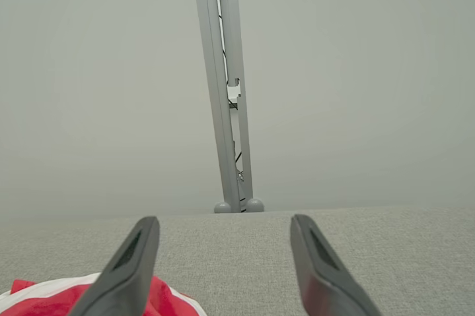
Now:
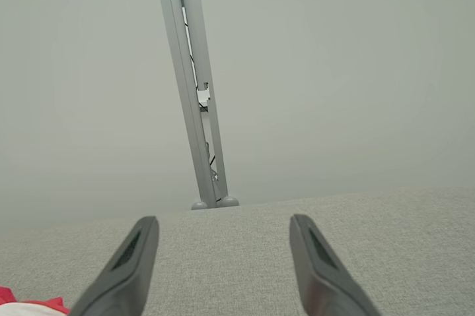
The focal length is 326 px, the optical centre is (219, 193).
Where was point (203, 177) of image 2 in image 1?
[227, 176]
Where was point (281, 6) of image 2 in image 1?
out of view
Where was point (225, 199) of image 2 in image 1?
[250, 201]
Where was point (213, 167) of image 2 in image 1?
[239, 166]
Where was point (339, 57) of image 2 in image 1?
[383, 56]
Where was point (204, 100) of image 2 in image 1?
[234, 97]
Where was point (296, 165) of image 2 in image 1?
[327, 170]
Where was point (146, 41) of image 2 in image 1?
[177, 33]
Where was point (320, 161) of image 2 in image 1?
[354, 167]
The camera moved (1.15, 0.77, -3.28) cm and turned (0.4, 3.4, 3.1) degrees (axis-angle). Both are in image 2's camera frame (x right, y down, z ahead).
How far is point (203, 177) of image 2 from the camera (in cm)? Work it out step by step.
Match in image 1: (227, 176)
Lens distortion: small
With the camera's turn undone = (227, 176) rotated by (-0.4, -3.4, -3.1) degrees = (207, 178)
Shift in x = 207 - 203 = 4 px, too small to triangulate
Depth ≈ 74.8 cm
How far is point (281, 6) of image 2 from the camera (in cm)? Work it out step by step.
Match in image 1: out of view, so can't triangulate
Depth ≈ 60.0 cm
